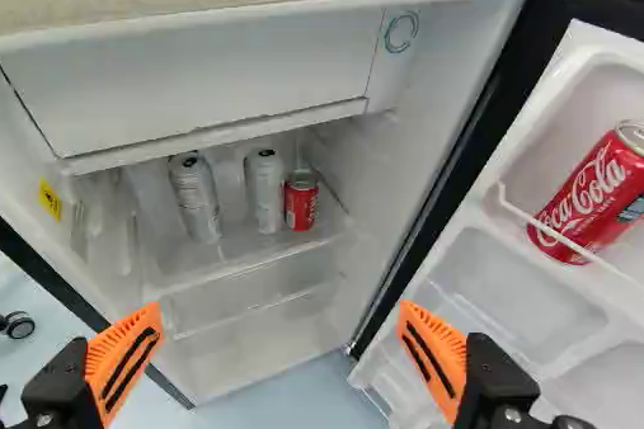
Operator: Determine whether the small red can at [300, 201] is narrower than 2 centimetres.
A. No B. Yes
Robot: A
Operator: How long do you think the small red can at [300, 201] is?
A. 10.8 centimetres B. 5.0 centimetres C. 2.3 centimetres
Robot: A
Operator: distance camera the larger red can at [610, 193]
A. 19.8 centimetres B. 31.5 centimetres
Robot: A
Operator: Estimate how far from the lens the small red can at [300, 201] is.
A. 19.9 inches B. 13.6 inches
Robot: A
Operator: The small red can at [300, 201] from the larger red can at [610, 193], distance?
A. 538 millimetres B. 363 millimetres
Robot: B
